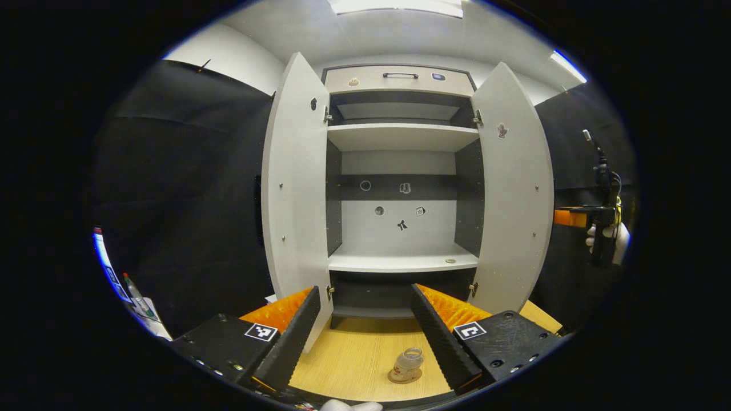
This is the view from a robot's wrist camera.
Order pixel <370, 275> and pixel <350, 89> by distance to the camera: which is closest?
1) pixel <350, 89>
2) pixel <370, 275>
1)
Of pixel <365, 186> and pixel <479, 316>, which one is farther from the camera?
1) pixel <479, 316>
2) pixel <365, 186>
2)
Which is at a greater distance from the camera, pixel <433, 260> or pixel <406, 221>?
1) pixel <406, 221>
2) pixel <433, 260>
1)
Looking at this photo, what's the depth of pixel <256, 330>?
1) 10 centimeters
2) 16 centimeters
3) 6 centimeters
3)
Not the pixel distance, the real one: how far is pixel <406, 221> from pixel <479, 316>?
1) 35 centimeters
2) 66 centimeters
2)
